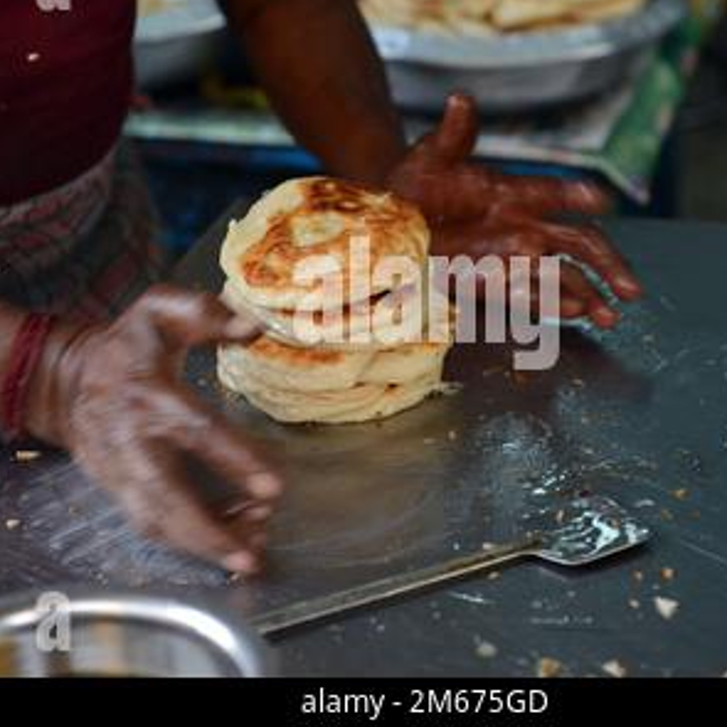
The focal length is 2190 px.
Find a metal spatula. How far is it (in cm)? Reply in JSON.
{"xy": [538, 540], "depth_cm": 128.0}
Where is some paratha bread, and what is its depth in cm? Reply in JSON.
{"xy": [326, 365], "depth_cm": 139.2}
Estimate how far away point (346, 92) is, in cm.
168.4
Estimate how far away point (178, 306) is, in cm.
124.3
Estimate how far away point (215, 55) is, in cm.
225.2
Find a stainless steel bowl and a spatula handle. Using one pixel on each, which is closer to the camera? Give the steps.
Stainless steel bowl: pixel (528, 57), depth ≈ 211.2 cm
Spatula handle: pixel (388, 587), depth ≈ 124.1 cm
Depths: 124.1 < 211.2
Answer: spatula handle
